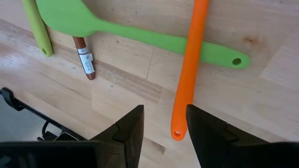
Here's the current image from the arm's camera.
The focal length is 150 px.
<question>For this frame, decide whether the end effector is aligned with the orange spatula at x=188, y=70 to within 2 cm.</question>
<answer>no</answer>
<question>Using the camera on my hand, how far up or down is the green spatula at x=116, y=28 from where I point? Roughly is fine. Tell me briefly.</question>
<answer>Target offset 6 cm up.</answer>
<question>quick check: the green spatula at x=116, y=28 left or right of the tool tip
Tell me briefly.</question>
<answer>left</answer>
